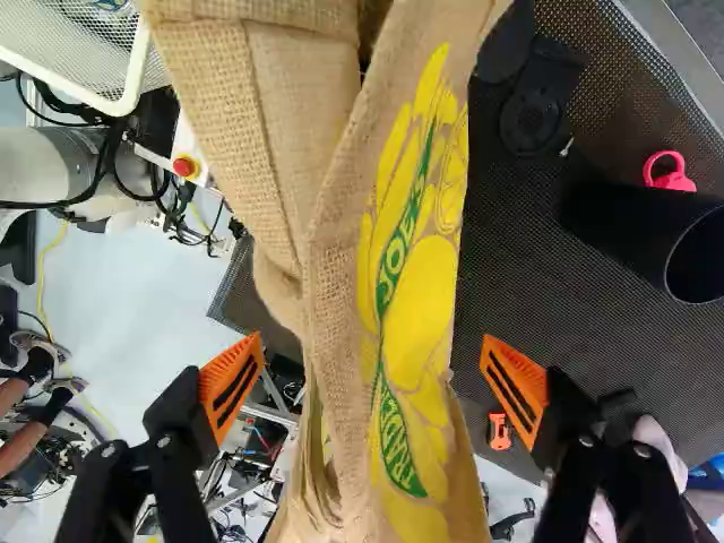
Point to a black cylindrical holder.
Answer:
[698, 250]

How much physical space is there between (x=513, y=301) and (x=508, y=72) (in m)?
0.298

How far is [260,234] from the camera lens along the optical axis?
0.330 ft

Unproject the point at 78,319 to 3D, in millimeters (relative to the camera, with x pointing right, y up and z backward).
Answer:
(-1441, -179, -1288)

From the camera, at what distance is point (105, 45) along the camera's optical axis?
0.986 ft

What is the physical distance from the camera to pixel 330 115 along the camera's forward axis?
0.314 ft

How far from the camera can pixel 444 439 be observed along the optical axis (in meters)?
0.302

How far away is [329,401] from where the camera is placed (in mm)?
113

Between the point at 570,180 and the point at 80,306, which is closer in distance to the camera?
the point at 570,180

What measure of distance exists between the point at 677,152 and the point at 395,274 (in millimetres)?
394

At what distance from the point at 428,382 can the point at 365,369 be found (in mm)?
207

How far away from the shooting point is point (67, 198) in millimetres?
415

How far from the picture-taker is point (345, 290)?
0.340 feet

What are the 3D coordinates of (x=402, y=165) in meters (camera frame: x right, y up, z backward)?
(0.014, 0.056, -0.130)

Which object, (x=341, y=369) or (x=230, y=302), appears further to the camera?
(x=230, y=302)

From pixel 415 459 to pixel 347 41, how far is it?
29.7 cm

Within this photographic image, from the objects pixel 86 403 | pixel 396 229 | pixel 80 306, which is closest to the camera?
pixel 396 229

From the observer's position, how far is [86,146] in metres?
0.424
